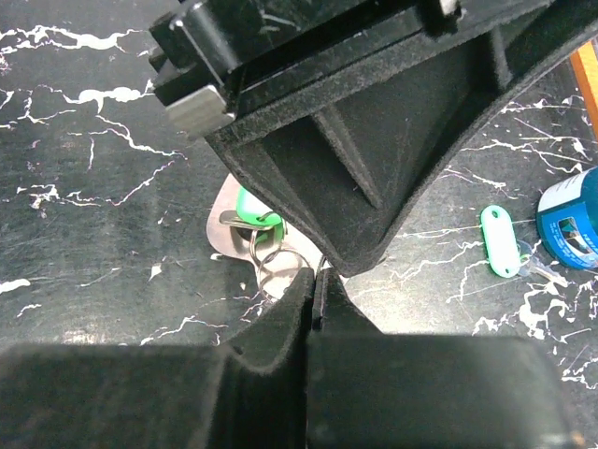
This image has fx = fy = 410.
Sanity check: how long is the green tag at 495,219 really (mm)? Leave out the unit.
49

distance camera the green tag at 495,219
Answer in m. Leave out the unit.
0.271

